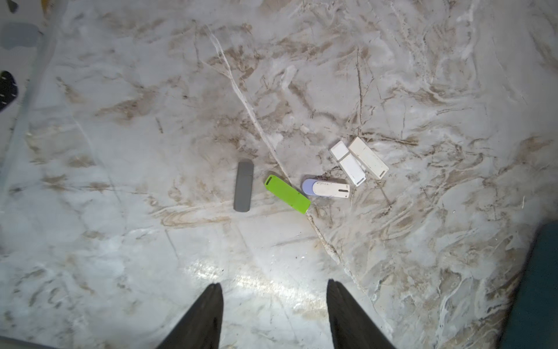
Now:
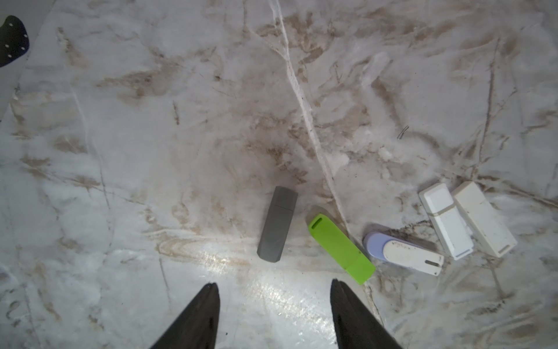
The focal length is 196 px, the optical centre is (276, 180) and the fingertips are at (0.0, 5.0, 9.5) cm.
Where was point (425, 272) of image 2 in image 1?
[340, 197]
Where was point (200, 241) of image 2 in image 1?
[193, 211]
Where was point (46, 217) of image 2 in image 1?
[70, 219]
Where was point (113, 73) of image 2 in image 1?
[106, 104]
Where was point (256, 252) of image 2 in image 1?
[233, 209]
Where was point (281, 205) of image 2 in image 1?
[244, 174]
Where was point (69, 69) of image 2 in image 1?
[71, 106]
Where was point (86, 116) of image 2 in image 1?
[91, 138]
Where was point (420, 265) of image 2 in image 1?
[336, 193]
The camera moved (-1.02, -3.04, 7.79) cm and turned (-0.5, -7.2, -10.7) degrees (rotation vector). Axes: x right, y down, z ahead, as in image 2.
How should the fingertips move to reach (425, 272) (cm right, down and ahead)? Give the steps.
Match in image 1: (340, 197)
Lens distortion: small
With the camera's turn undone = (340, 197) rotated by (0.5, 7.2, 10.7) degrees = (364, 211)
Parallax in x = 364 - 425 = -61 px
Pixels from centre = 364 - 276 = 88 px
Depth = (focal length * move right - pixels from centre * move ahead) / parallax = (196 * (-1.02) - 88 * 7.79) / (-61) = (-199.92 - 685.52) / (-61) = -885.44 / (-61) = 14.5 cm
Right of the camera: about 11.1 cm
Down from the camera: about 6.3 cm
From the fingertips = (right, down, depth) - fingertips = (11.1, 6.3, 14.5) - (0.0, 5.0, 9.5) = (11.1, 1.3, 5.0) cm
Would closing now pinch that exact spot? no
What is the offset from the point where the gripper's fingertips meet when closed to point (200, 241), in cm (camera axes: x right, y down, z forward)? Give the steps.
Match in image 1: (193, 211)
Lens distortion: small
With the camera's turn undone = (193, 211) rotated by (0.5, 7.2, 10.7) degrees = (217, 195)
Parallax in y = 195 - 241 = -46 px
Pixels from centre = 195 - 180 = 15 px
Depth = (focal length * move down - pixels from centre * move ahead) / parallax = (196 * (-3.04) - 15 * 7.79) / (-46) = (-595.84 - 116.85) / (-46) = -712.69 / (-46) = 15.5 cm
Right of the camera: about -6.0 cm
Down from the camera: about 4.5 cm
From the fingertips = (right, down, depth) - fingertips = (-6.0, 4.5, 15.5) - (0.0, 5.0, 9.5) = (-6.0, -0.5, 6.0) cm
Would closing now pinch that exact spot? no
